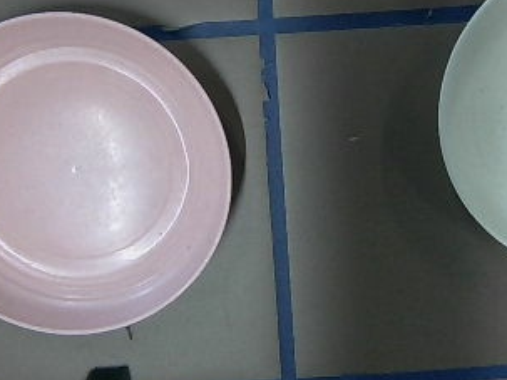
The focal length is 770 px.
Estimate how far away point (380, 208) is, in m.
0.504
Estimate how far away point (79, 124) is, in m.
0.495
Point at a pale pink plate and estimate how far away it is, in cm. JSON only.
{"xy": [67, 178], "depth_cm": 50.1}
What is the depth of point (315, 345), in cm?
51.8
